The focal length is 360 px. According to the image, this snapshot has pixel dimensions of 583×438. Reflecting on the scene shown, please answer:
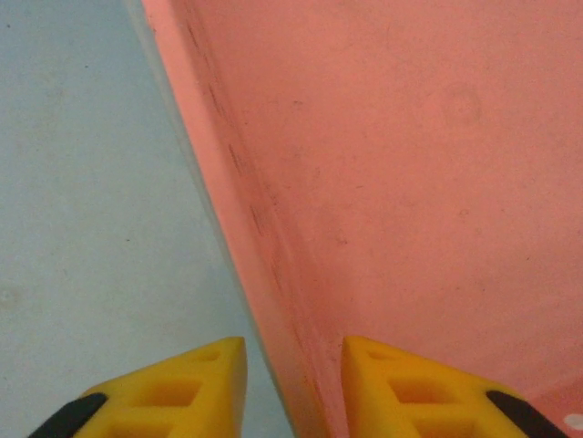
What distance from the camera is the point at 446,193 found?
154 mm

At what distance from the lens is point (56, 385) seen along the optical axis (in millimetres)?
149

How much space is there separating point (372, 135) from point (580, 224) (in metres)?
0.104

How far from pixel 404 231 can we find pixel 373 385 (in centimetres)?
9.7

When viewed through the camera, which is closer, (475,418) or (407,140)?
(475,418)

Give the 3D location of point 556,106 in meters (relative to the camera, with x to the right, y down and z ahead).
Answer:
(0.119, -0.050, 0.157)

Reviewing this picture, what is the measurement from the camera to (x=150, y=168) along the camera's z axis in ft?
0.485

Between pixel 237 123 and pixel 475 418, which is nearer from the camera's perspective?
pixel 475 418

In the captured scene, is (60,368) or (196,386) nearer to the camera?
(196,386)

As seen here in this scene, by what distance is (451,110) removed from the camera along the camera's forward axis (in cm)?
15.3

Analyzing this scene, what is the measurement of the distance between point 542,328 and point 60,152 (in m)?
0.222

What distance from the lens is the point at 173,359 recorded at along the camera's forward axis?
7.8 cm

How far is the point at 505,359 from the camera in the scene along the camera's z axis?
15.9 cm

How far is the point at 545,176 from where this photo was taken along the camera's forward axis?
158 mm

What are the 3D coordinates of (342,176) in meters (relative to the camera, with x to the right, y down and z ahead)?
(0.023, -0.018, 0.149)

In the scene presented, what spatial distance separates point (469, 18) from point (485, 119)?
4.4cm

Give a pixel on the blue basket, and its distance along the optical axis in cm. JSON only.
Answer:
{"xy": [81, 183], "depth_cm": 14.6}

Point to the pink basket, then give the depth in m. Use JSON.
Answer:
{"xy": [410, 183], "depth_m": 0.152}

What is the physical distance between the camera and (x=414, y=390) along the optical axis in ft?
0.237
